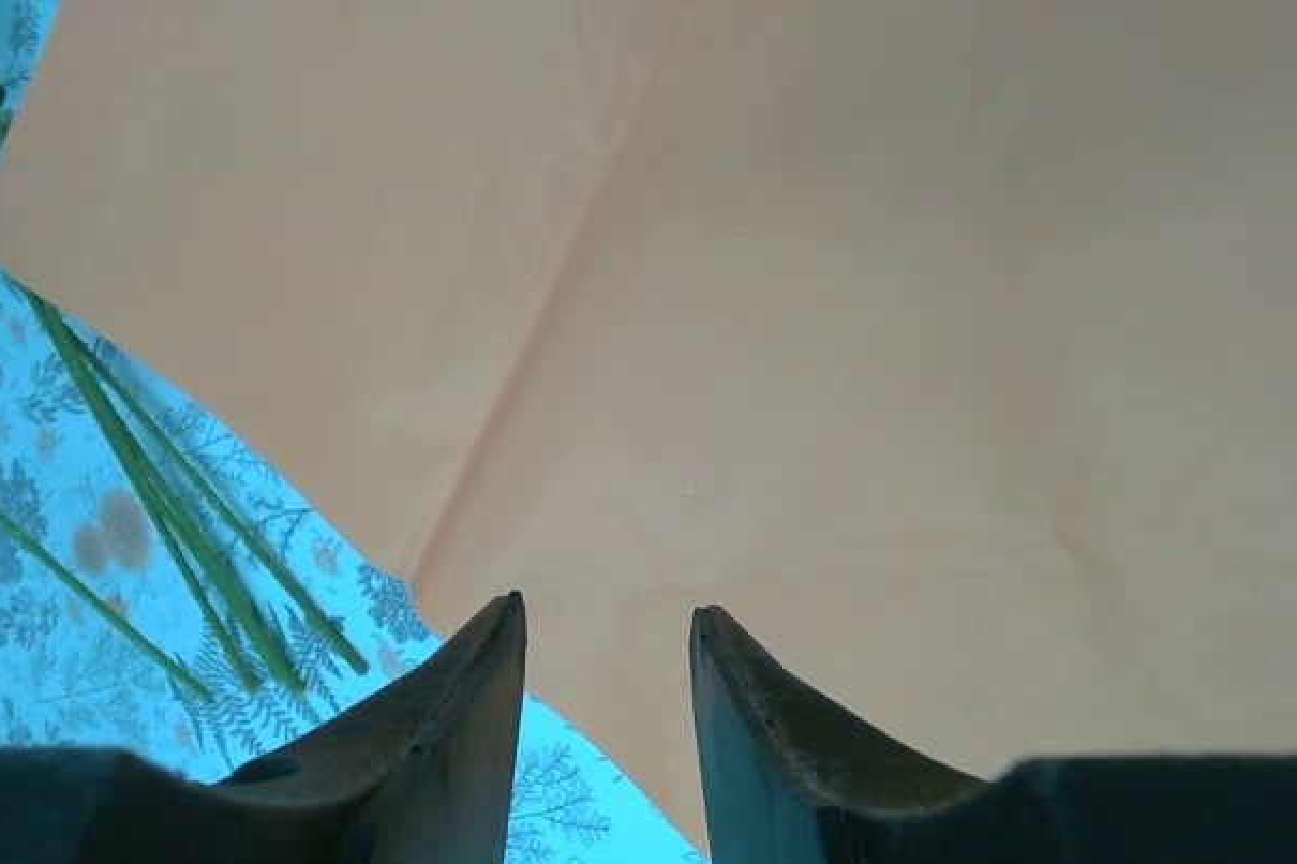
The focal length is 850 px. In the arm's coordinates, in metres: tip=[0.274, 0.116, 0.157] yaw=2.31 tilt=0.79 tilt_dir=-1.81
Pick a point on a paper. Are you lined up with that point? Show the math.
Paper: at (856, 322)
Spot straight below the gripper: (833, 480)
Error right in the image ≈ 0.004 m
Error up in the image ≈ 0.050 m
Image right, in the arm's axes = (cos(yaw), sin(yaw)) = (cos(2.31), sin(2.31)) = (-0.674, 0.739)
Image up, in the arm's axes = (-sin(yaw), cos(yaw)) = (-0.739, -0.674)
Move = error right · image right + error up · image up = 0.004 · (-0.674, 0.739) + 0.050 · (-0.739, -0.674) = (-0.040, -0.031) m
Target = tip + move = (0.274, 0.116) + (-0.040, -0.031) = (0.234, 0.085) m
Distance to move = √((-0.040)² + (-0.031)²) = 0.051 m
Lined up (within 0.02 m)? 0.051 ≥ 0.02, so no
